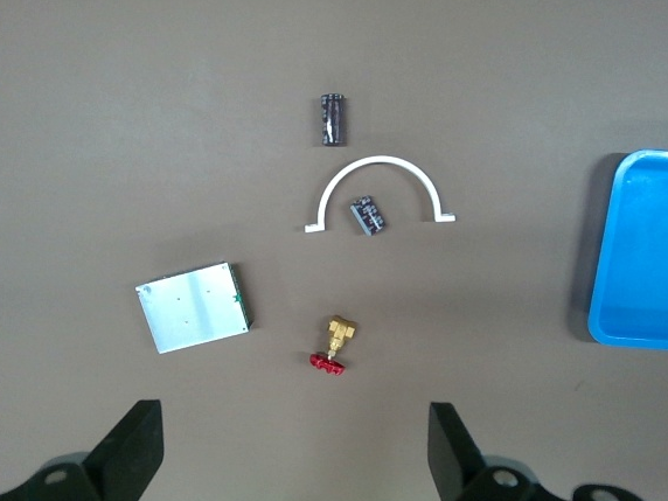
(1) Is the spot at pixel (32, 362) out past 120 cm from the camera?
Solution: No
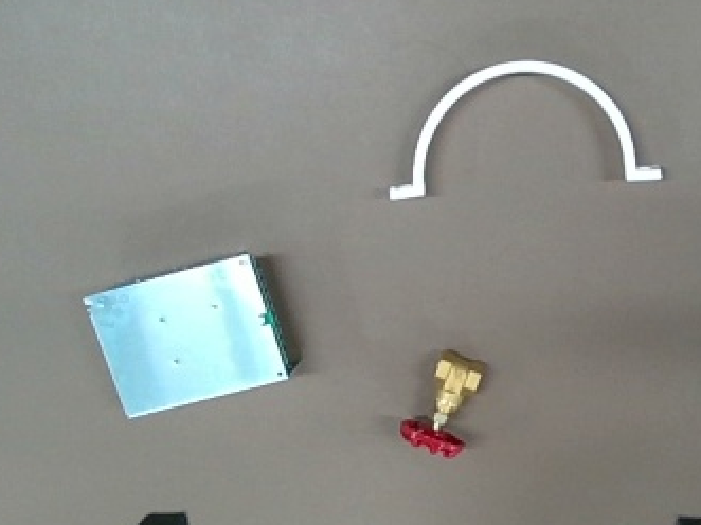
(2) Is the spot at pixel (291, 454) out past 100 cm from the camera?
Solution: No
